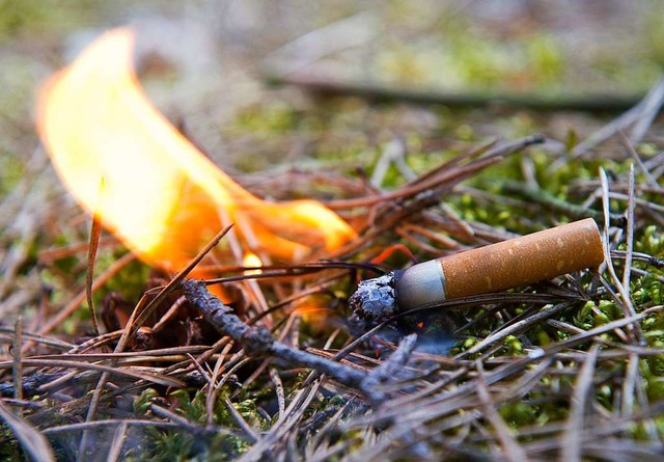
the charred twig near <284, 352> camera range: 12.4 centimetres
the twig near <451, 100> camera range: 25.6 centimetres
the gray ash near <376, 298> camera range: 13.5 centimetres
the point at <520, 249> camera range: 13.5 centimetres
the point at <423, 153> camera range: 22.6 centimetres
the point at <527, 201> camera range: 18.1 centimetres
